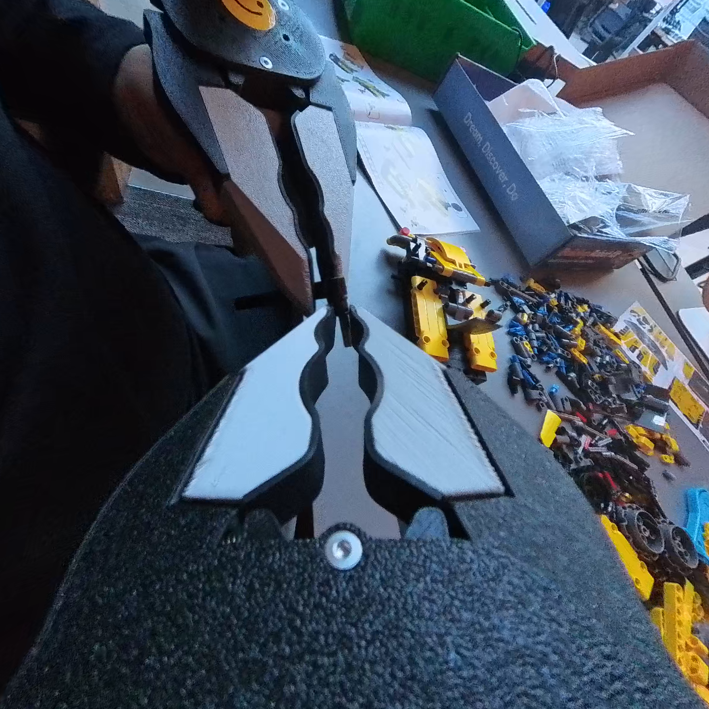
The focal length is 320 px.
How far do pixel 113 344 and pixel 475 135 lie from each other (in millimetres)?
484

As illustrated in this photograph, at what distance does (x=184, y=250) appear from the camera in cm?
32.1

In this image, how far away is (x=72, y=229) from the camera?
16.3 centimetres

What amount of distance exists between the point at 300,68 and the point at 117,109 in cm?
12.3

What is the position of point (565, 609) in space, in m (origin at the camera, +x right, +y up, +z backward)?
(0.029, -0.035, -0.048)

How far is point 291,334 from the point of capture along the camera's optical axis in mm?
113

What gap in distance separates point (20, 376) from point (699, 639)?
0.447 m

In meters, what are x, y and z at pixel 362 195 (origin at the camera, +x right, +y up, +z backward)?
(0.008, 0.169, -0.336)

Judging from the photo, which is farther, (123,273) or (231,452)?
(123,273)

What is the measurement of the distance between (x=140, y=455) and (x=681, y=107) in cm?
90.2

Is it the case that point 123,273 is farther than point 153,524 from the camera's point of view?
Yes

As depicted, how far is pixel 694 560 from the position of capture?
282mm

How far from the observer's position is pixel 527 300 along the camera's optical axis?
1.195 feet

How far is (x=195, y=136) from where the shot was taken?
122mm

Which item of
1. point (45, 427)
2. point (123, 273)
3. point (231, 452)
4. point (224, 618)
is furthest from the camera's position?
point (123, 273)

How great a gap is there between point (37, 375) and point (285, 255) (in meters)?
0.111

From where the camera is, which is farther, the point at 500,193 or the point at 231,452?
the point at 500,193

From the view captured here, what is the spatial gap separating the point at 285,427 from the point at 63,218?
0.584 ft

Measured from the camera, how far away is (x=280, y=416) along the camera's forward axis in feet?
0.265

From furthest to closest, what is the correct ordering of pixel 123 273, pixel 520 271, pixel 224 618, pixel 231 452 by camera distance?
pixel 520 271 > pixel 123 273 > pixel 231 452 > pixel 224 618

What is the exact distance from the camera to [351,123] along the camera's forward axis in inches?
6.49

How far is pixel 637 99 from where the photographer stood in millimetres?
562

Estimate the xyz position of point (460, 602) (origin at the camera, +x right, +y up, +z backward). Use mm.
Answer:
(15, -35, -48)
